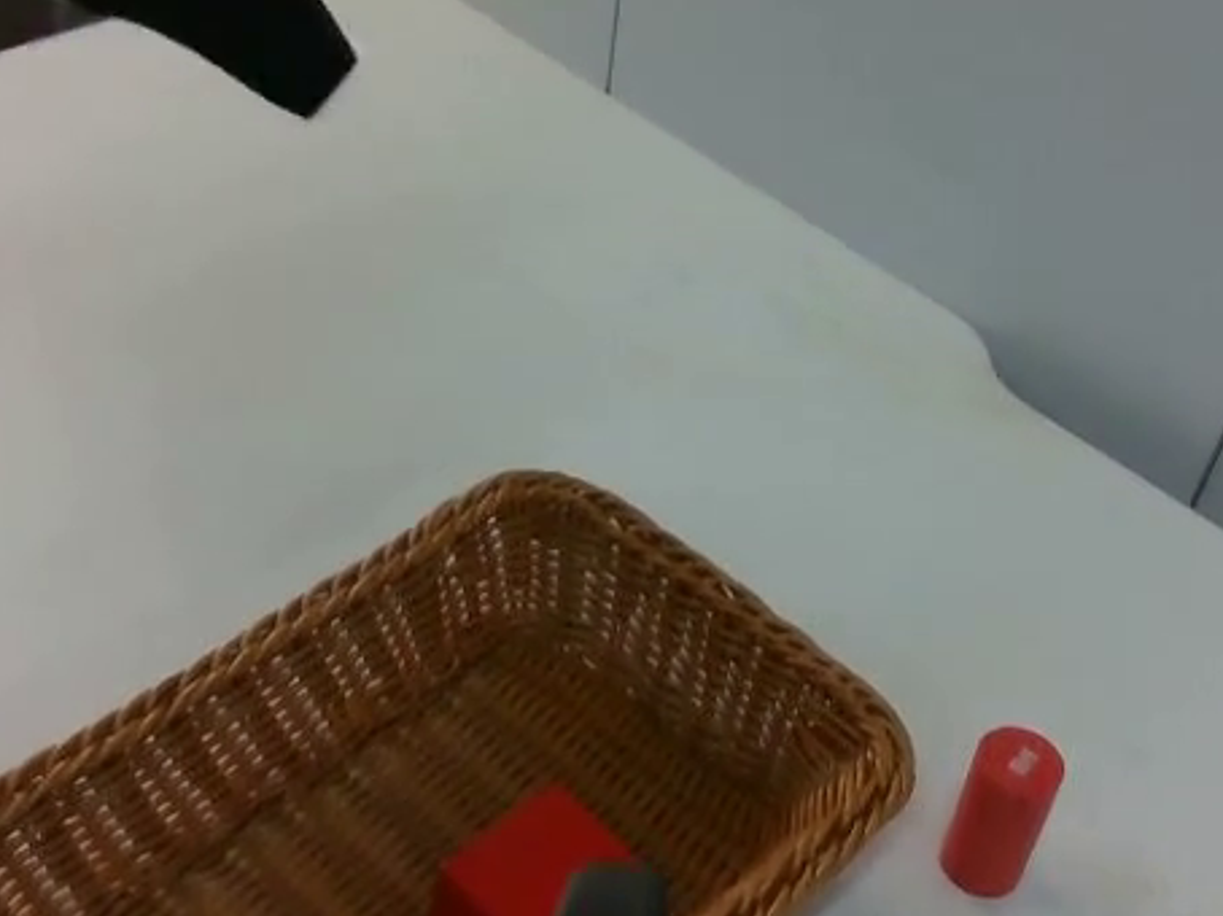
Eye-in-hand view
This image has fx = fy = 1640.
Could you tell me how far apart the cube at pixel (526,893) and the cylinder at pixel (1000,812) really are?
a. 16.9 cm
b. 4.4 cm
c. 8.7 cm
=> a
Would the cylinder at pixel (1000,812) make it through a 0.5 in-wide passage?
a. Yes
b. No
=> b
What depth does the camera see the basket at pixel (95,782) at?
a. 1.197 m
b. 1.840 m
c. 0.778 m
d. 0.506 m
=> d
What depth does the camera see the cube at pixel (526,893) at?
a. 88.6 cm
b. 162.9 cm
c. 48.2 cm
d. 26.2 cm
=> c
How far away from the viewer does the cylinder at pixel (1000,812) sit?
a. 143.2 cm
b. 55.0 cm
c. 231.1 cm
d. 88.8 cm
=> b
